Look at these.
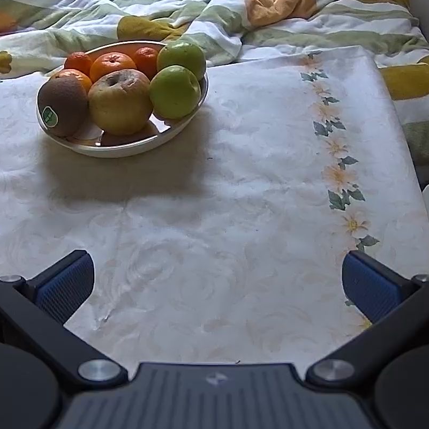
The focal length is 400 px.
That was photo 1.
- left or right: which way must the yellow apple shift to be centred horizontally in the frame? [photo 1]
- Right
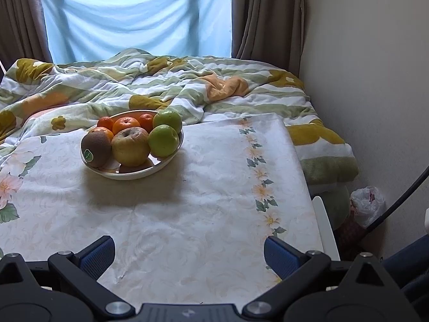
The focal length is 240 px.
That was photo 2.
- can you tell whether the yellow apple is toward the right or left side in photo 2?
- Left
